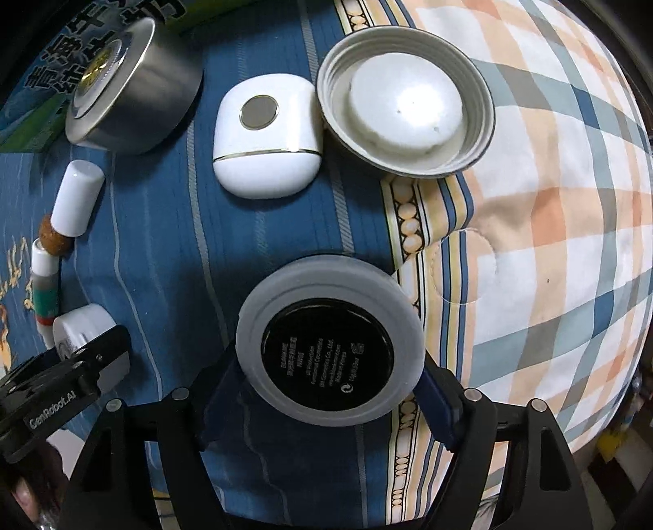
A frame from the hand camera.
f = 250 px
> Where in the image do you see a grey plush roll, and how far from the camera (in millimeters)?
Grey plush roll not visible.
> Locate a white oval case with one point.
(x=266, y=138)
